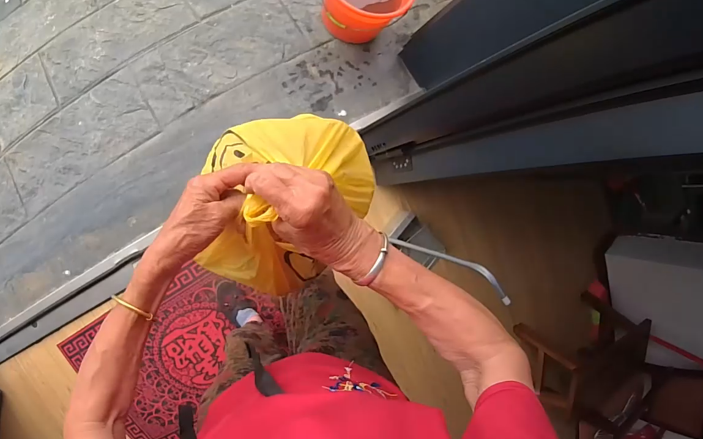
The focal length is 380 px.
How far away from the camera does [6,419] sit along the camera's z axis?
2.965 feet

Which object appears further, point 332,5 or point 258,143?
point 332,5

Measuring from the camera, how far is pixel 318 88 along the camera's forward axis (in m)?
1.275

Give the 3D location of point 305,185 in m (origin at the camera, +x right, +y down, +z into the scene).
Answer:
(-0.038, -0.028, 0.314)

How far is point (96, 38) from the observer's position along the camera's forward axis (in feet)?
3.426

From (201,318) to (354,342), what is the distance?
0.783 metres

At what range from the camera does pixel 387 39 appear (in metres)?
1.370

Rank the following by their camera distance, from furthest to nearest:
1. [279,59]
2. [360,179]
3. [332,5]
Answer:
[279,59]
[332,5]
[360,179]

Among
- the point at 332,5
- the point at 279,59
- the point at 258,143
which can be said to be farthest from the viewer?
the point at 279,59

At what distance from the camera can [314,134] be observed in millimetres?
443

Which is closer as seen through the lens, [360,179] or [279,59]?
[360,179]

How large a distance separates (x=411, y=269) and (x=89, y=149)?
1.208 metres

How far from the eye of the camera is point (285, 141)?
420 mm

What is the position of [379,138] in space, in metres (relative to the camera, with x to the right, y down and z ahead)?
(0.083, -0.227, 1.049)

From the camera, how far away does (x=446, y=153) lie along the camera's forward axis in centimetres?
91.2

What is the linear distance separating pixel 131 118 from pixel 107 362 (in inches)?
42.26

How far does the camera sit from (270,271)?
43.3 centimetres

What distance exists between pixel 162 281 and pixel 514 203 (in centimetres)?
145.1

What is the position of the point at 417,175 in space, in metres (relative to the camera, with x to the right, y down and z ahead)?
(0.191, -0.126, 1.075)

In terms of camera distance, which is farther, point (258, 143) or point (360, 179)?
point (360, 179)

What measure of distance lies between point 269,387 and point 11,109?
143.2 centimetres

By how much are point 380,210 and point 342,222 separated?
1.009 metres

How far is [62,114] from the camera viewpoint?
1023 mm
